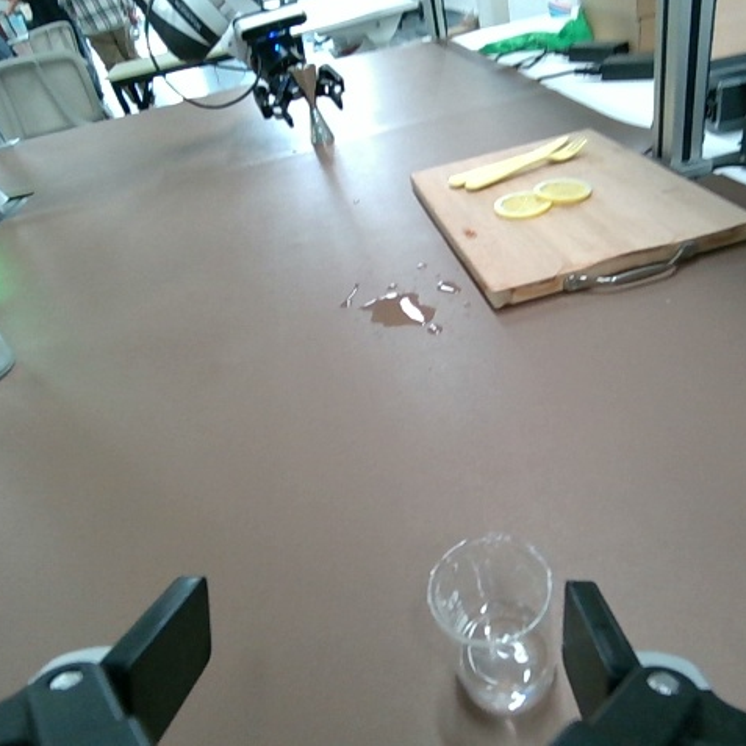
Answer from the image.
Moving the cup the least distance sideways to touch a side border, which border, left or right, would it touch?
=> right
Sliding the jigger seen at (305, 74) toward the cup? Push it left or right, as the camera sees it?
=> right
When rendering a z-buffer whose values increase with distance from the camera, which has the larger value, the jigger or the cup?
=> the jigger
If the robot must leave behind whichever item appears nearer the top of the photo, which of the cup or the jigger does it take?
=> the cup
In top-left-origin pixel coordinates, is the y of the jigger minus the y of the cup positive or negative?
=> negative
